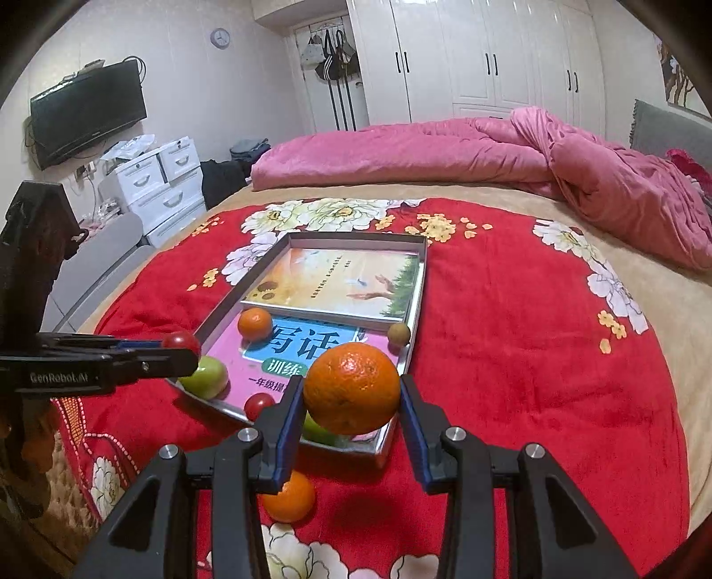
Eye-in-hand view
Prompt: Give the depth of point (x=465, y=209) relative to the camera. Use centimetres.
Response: Close to 43.8 centimetres.

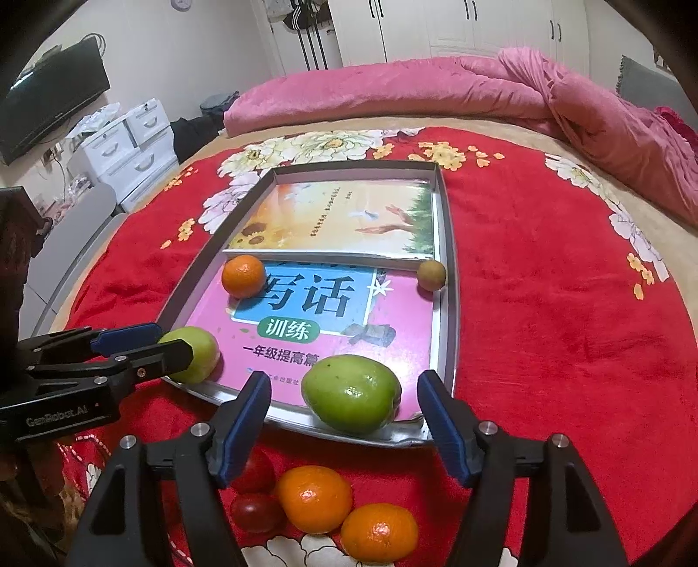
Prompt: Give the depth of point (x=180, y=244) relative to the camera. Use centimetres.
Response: Close to 29.6 centimetres.

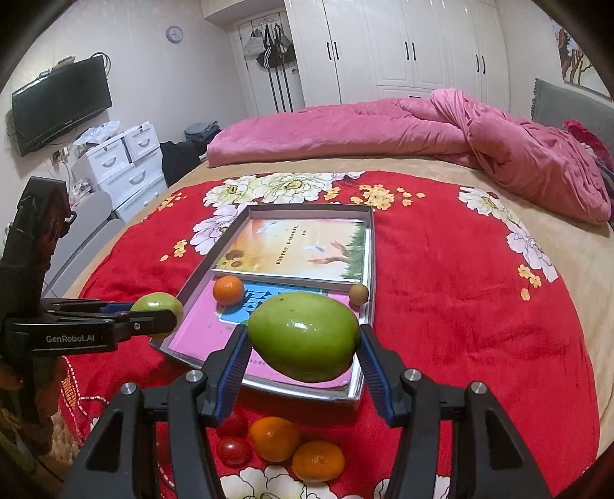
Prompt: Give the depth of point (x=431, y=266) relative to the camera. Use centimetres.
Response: Close to 27.8 centimetres.

